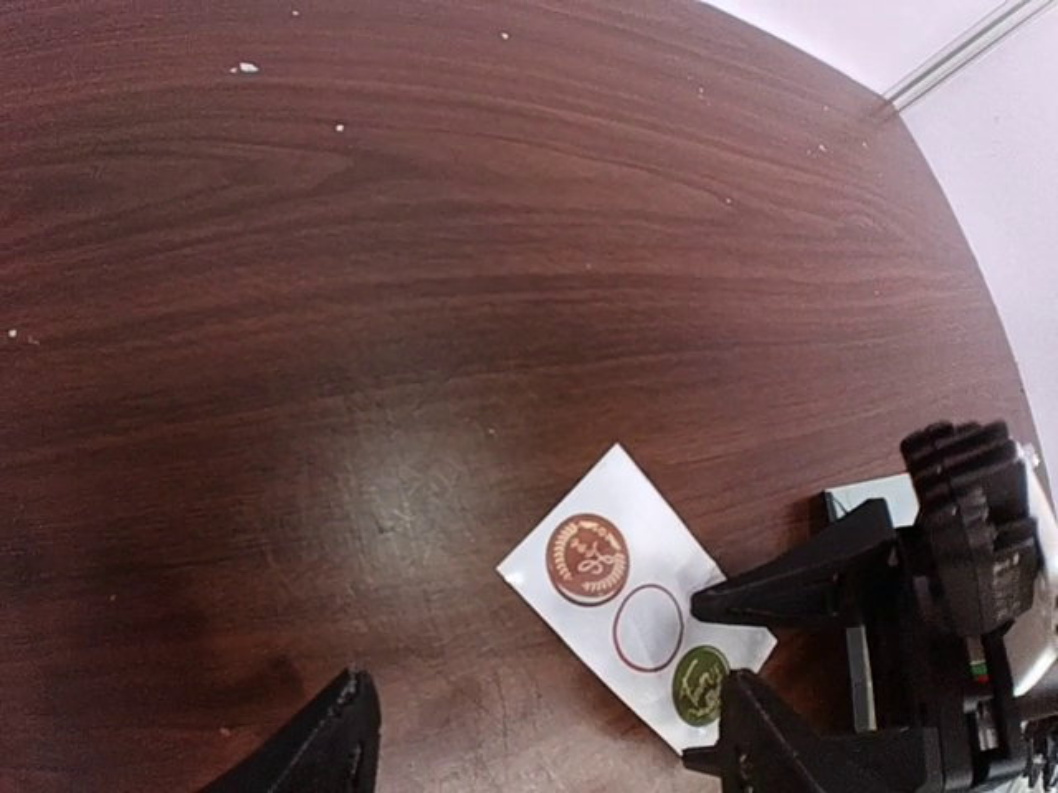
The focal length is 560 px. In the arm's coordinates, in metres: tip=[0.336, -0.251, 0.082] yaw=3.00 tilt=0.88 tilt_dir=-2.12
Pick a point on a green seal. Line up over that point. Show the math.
Green seal: pixel (700, 676)
Going straight down, the gripper lands at: (442, 664)
Error right in the image ≈ 0.102 m
Error up in the image ≈ -0.011 m
Image right, in the arm's axes = (cos(yaw), sin(yaw)) = (cos(3.00), sin(3.00)) = (-0.990, 0.141)
Image up, in the arm's axes = (-sin(yaw), cos(yaw)) = (-0.141, -0.990)
Move = error right × image right + error up × image up = 0.102 × (-0.990, 0.141) + (-0.011) × (-0.141, -0.990) = (-0.099, 0.025) m
Goal = tip + move = (0.336, -0.251) + (-0.099, 0.025) = (0.237, -0.226) m
Distance to move = √((-0.099)² + 0.025²) = 0.102 m
Lined up already (within 0.02 m)? 0.102 ≥ 0.02, so no
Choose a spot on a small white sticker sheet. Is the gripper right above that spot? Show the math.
Small white sticker sheet: pixel (612, 569)
Going straight down, the gripper lands at: (442, 664)
Error right in the image ≈ 0.060 m
Error up in the image ≈ 0.032 m
Image right, in the arm's axes = (cos(yaw), sin(yaw)) = (cos(3.00), sin(3.00)) = (-0.990, 0.141)
Image up, in the arm's axes = (-sin(yaw), cos(yaw)) = (-0.141, -0.990)
Move = error right × image right + error up × image up = 0.060 × (-0.990, 0.141) + 0.032 × (-0.141, -0.990) = (-0.064, -0.023) m
Goal = tip + move = (0.336, -0.251) + (-0.064, -0.023) = (0.272, -0.274) m
Distance to move = √((-0.064)² + (-0.023)²) = 0.068 m
Lined up (within 0.02 m)? 0.068 ≥ 0.02, so no
